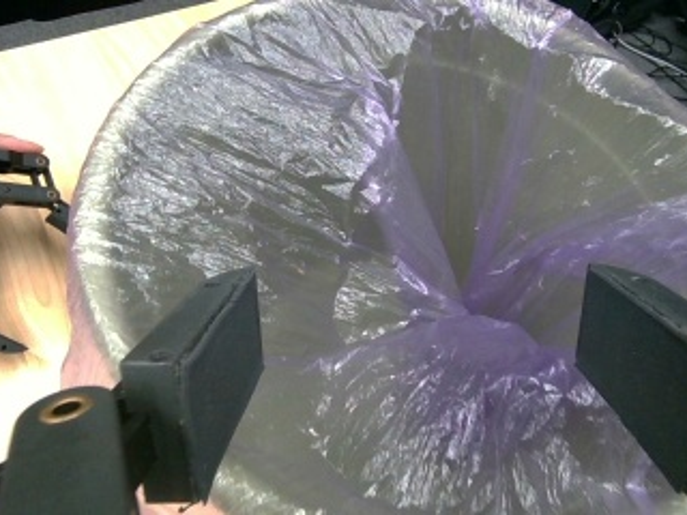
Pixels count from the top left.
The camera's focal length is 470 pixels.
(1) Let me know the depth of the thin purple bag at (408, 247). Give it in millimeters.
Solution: 180 millimeters
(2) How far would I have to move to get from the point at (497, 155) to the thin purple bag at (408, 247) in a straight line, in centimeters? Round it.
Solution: 6 centimeters
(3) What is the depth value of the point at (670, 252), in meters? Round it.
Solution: 0.16 meters
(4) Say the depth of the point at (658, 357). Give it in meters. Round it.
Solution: 0.07 meters
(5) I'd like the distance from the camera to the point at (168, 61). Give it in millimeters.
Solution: 161 millimeters
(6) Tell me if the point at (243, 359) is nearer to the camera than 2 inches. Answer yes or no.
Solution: no
